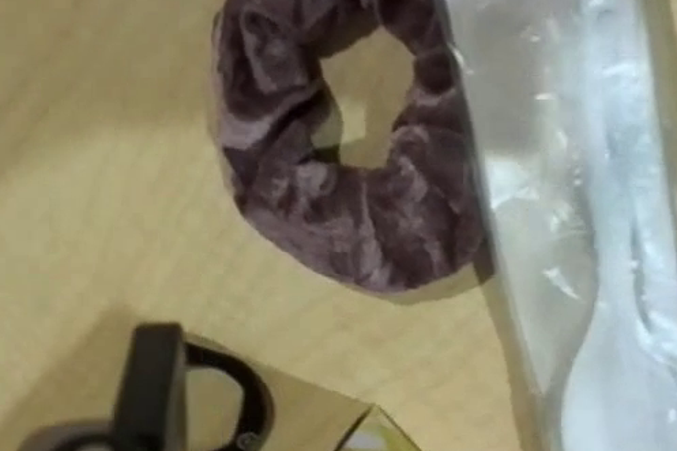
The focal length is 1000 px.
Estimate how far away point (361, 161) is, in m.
0.300
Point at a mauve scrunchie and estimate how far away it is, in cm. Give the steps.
Location: (379, 226)
Edges: (218, 92), (458, 83)
Size in pixels = sqrt((458 - 218)**2 + (92 - 83)**2) = 240 px
Actual size ~ 7.0 cm
Distance = focal length * actual size / size in pixels = 1000 * 7.0 / 240 = 29.2 cm
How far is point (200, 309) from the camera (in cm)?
33.5
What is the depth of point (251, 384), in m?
0.331
